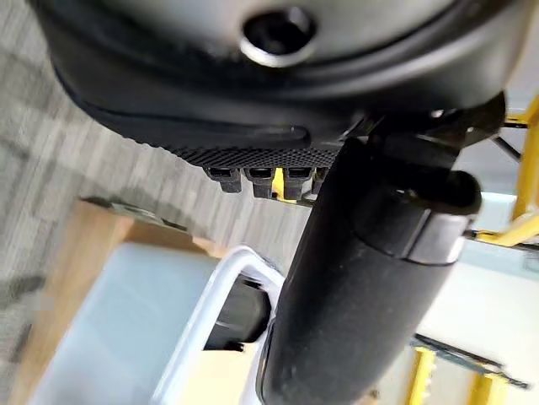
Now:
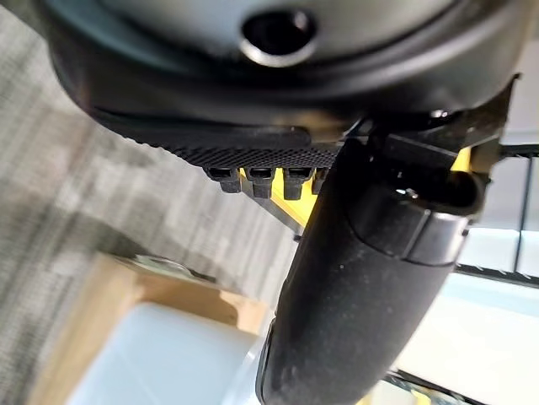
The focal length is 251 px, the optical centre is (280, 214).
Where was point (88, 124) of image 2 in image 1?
[54, 78]
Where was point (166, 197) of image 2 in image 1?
[134, 150]
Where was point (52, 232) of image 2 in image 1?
[32, 180]
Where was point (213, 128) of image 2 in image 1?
on the gripper
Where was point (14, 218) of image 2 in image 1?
out of view
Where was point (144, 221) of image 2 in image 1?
[115, 172]
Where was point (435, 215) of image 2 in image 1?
on the gripper
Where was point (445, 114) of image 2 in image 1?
on the gripper
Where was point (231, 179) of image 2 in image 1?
on the gripper
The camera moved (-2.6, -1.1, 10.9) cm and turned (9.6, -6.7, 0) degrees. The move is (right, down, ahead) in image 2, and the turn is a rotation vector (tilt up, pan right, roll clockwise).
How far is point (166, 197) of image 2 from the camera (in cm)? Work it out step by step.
Same point in image 1: (134, 150)
Lens distortion: small
Without the rotation = (134, 150) rotated by (-9.6, 6.7, 0) degrees = (174, 196)
Parallax in x = 174 − 166 = 8 px, too small to triangulate
Depth ≈ 62.8 cm
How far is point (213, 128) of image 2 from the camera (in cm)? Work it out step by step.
Same point in image 1: it moves with the camera, so can't triangulate
Depth ≈ 6.0 cm
